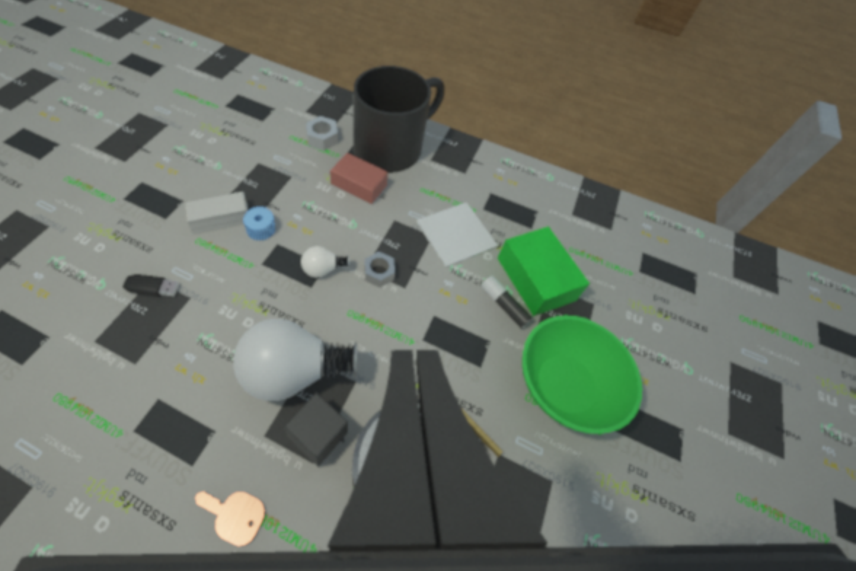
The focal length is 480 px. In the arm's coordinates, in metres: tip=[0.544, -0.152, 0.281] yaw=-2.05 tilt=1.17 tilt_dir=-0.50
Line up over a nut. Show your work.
Nut: at (380, 261)
Spot straight below the gripper: (375, 485)
Offset right in the image ≈ 0.006 m
Offset up in the image ≈ 0.183 m
Image right, in the arm's axes = (cos(yaw), sin(yaw)) = (cos(-2.05), sin(-2.05)) = (-0.461, -0.887)
Image up, in the arm's axes = (-sin(yaw), cos(yaw)) = (0.887, -0.461)
Move = offset right × image right + offset up × image up = 0.006 × (-0.461, -0.887) + 0.183 × (0.887, -0.461) = (0.160, -0.090) m
New position = tip + move = (0.544, -0.152) + (0.160, -0.090) = (0.704, -0.242) m
Length of the move = √(0.160² + (-0.090)²) = 0.184 m
Lined up already (within 0.02 m)? 0.184 ≥ 0.02, so no
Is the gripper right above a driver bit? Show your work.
Driver bit: at (484, 436)
Spot straight below the gripper: (375, 485)
Offset right in the image ≈ 0.082 m
Offset up in the image ≈ 0.036 m
Image right, in the arm's axes = (cos(yaw), sin(yaw)) = (cos(-2.05), sin(-2.05)) = (-0.461, -0.887)
Image up, in the arm's axes = (-sin(yaw), cos(yaw)) = (0.887, -0.461)
Move = offset right × image right + offset up × image up = 0.082 × (-0.461, -0.887) + 0.036 × (0.887, -0.461) = (-0.006, -0.089) m
New position = tip + move = (0.544, -0.152) + (-0.006, -0.089) = (0.538, -0.241) m
Length of the move = √((-0.006)² + (-0.089)²) = 0.089 m
Lined up (within 0.02 m)? 0.089 ≥ 0.02, so no
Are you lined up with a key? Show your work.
Key: at (235, 516)
Spot straight below the gripper: (375, 485)
Offset right in the image ≈ -0.089 m
Offset up in the image ≈ -0.013 m
Image right, in the arm's axes = (cos(yaw), sin(yaw)) = (cos(-2.05), sin(-2.05)) = (-0.461, -0.887)
Image up, in the arm's axes = (-sin(yaw), cos(yaw)) = (0.887, -0.461)
Move = offset right × image right + offset up × image up = -0.089 × (-0.461, -0.887) + (-0.013) × (0.887, -0.461) = (0.029, 0.085) m
New position = tip + move = (0.544, -0.152) + (0.029, 0.085) = (0.573, -0.067) m
Length of the move = √(0.029² + 0.085²) = 0.090 m
Lined up (within 0.02 m)? 0.090 ≥ 0.02, so no
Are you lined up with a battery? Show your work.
Battery: at (507, 302)
Spot straight below the gripper: (375, 485)
Offset right in the image ≈ 0.114 m
Offset up in the image ≈ 0.141 m
Image right, in the arm's axes = (cos(yaw), sin(yaw)) = (cos(-2.05), sin(-2.05)) = (-0.461, -0.887)
Image up, in the arm's axes = (-sin(yaw), cos(yaw)) = (0.887, -0.461)
Move = offset right × image right + offset up × image up = 0.114 × (-0.461, -0.887) + 0.141 × (0.887, -0.461) = (0.073, -0.166) m
New position = tip + move = (0.544, -0.152) + (0.073, -0.166) = (0.617, -0.318) m
Length of the move = √(0.073² + (-0.166)²) = 0.181 m
Lined up (within 0.02 m)? 0.181 ≥ 0.02, so no
